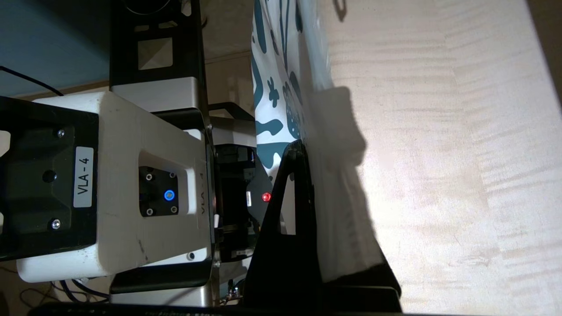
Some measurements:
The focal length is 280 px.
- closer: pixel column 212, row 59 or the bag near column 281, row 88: The bag near column 281, row 88
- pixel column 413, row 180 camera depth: 26 cm
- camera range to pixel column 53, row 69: 105 cm
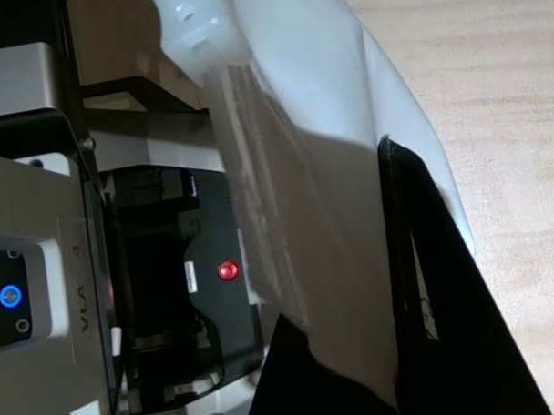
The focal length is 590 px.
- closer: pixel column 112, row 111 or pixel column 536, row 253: Pixel column 536, row 253
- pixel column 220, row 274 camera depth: 80 cm
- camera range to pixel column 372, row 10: 28 cm
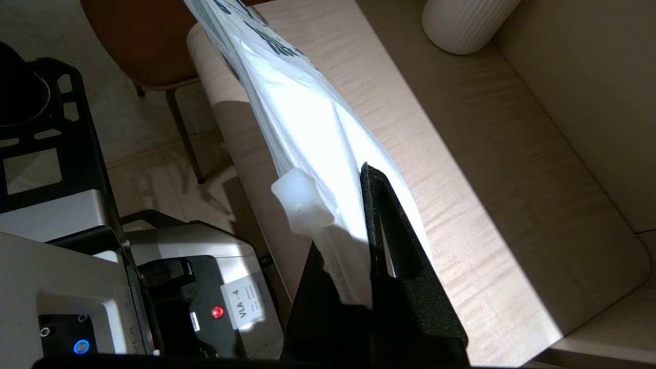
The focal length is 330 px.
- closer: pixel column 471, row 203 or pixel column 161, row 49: Pixel column 471, row 203
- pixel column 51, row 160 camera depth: 44 cm
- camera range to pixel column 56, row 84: 47 cm
